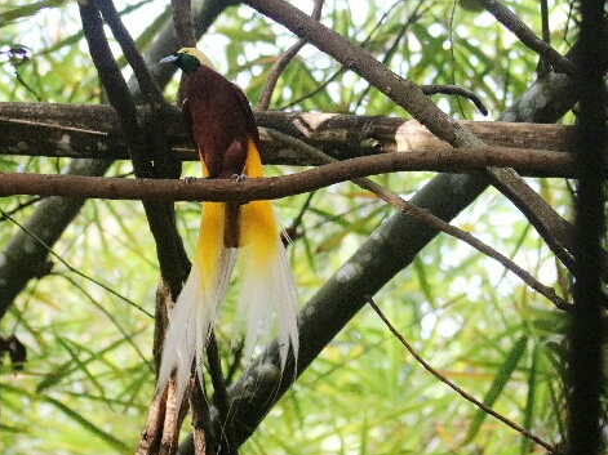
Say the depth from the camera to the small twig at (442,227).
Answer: Around 178.1 centimeters.
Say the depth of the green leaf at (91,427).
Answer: Around 219.0 centimeters.
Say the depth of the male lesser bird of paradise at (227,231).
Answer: Around 201.2 centimeters.
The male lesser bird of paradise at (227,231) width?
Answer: About 12.5 centimeters across.
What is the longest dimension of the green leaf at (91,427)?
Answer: 17.9 centimeters or so.
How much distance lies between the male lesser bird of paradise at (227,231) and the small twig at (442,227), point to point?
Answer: Close to 38.2 centimeters.
